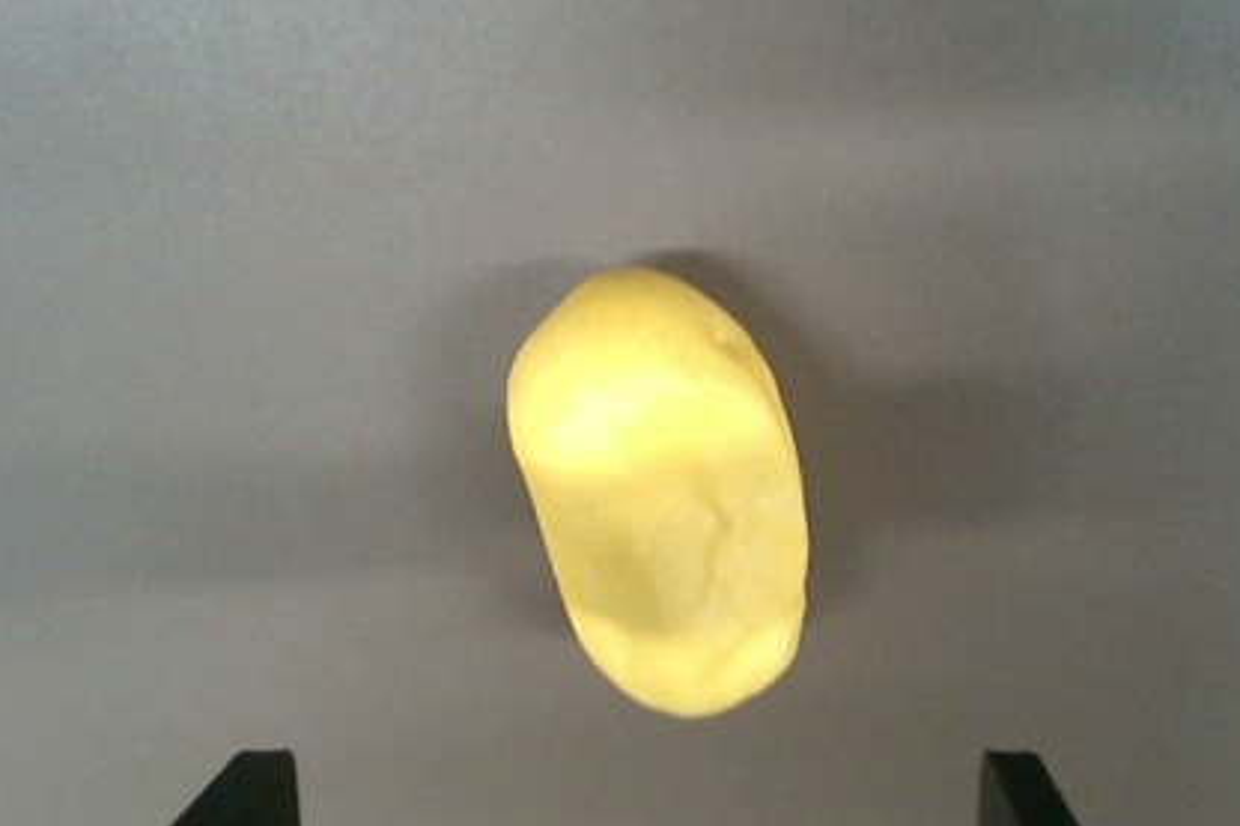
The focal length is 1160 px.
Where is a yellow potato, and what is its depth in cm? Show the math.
Location: (654, 445)
Opposite edges: (598, 275), (737, 703)
Span in the image = √((737 − 598)² + (703 − 275)²) = 450 px
Actual span ≈ 8.8 cm
Depth = focal length × actual span / span in the image = 1160 × 8.8 / 450 = 22.7 cm
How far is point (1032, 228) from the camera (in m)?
0.24
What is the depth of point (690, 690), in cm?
22.6
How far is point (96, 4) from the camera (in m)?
0.22
